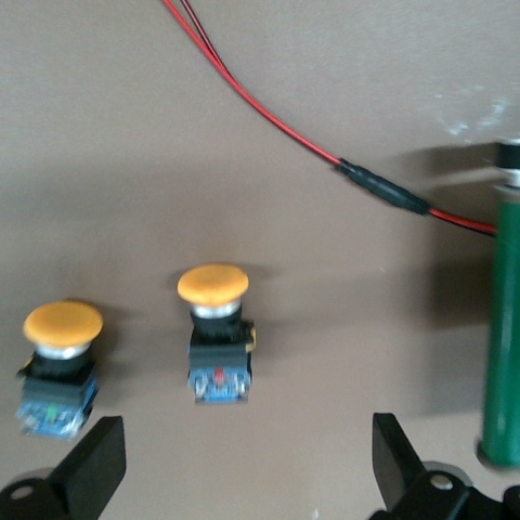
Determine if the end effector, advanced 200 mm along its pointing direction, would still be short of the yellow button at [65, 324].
no
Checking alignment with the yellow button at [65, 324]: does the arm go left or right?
Going by the photo, left.
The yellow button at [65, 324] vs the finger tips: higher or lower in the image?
The yellow button at [65, 324] is higher in the image.
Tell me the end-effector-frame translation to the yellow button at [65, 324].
The gripper should go 108 mm left, 23 mm up and 71 mm forward.
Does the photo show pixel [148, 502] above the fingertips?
No.
